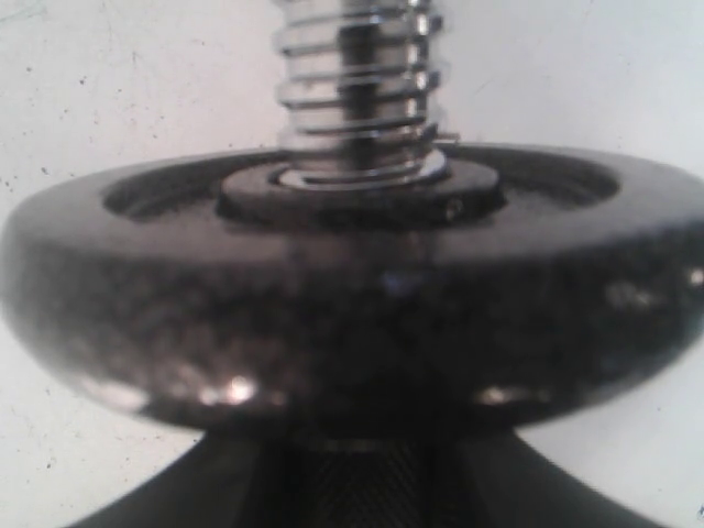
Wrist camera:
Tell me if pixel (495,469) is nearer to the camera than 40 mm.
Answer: no
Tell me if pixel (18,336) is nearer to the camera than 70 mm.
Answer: no
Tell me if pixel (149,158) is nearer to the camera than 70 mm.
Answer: no
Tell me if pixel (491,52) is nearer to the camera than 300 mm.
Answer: yes
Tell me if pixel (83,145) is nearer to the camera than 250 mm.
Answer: yes
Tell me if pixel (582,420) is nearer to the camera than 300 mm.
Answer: yes
